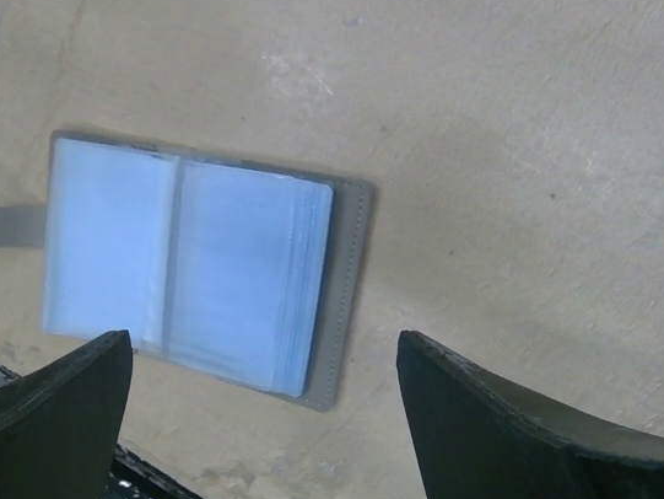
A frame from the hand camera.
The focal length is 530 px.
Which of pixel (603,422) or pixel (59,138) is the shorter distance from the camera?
Pixel (603,422).
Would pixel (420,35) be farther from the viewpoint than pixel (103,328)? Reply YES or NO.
NO.
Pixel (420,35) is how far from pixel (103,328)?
0.189 m.
